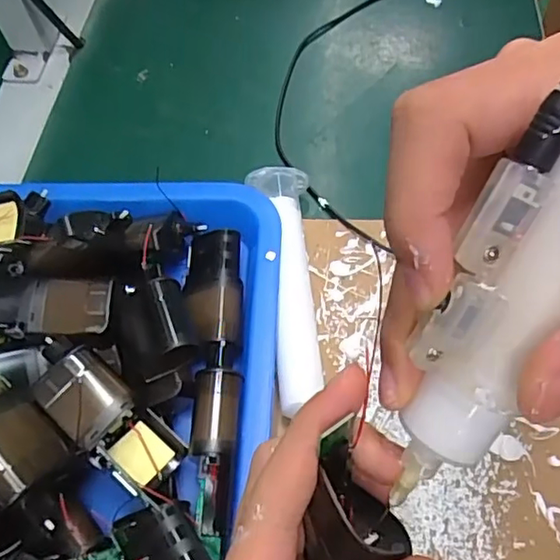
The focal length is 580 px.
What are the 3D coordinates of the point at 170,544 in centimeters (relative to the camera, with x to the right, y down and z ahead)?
(-4.6, 11.2, 25.3)

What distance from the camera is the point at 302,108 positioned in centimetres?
45.5

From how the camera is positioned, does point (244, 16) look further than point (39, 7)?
Yes

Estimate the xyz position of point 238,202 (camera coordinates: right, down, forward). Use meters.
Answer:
(-0.026, -0.049, 0.366)

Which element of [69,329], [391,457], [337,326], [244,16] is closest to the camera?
[391,457]

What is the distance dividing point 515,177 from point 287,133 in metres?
0.330

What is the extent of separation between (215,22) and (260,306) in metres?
0.308

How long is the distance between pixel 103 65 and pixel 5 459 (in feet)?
1.161

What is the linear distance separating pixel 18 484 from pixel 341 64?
0.384m

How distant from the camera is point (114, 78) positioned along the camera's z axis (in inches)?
19.09

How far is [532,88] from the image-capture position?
130 millimetres

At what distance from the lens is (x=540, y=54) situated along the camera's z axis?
133mm

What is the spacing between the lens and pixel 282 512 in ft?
0.512

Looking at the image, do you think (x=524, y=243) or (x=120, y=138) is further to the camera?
(x=120, y=138)

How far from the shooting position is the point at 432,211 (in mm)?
128

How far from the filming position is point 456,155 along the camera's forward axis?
126 mm

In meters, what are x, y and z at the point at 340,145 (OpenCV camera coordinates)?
(0.045, -0.100, 0.430)

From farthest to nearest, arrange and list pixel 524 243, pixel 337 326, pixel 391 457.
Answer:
pixel 337 326, pixel 391 457, pixel 524 243

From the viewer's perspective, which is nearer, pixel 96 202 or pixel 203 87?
pixel 96 202

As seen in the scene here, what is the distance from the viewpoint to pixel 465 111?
0.125 meters

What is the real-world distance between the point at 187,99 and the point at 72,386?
0.264m

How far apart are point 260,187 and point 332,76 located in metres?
0.139

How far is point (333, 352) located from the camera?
34.7 centimetres
